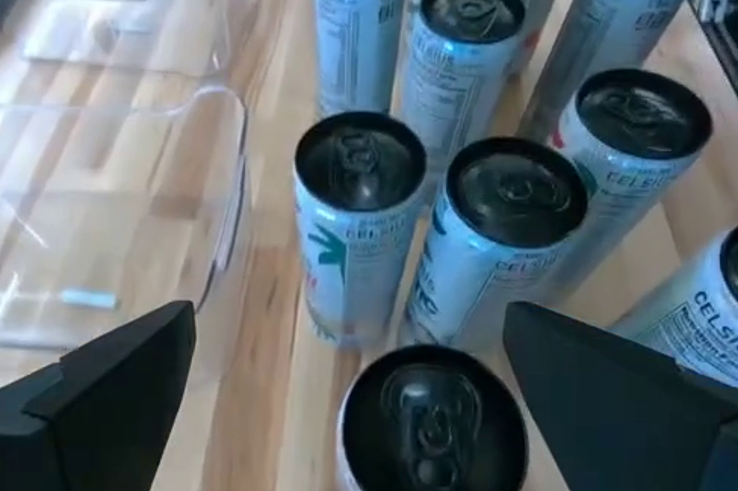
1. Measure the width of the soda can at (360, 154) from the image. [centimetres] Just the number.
4.9
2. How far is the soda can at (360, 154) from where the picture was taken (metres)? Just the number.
0.203
